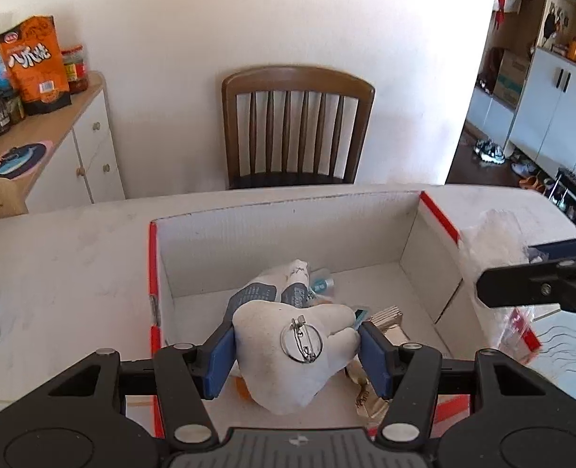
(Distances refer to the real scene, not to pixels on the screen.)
Question: distance the point at (491, 148) and the point at (62, 237)
Roughly is fine. Reply in plain English.
Answer: Around 110 in.

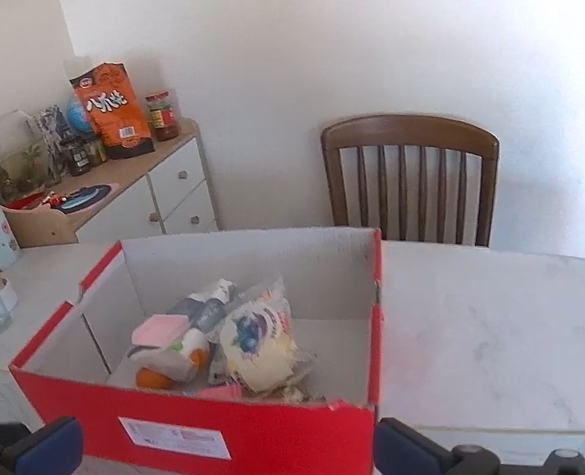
Question: distance the point at (204, 343) and the point at (456, 174)
Roughly is fine. Reply in plain English.
Answer: Around 35 in.

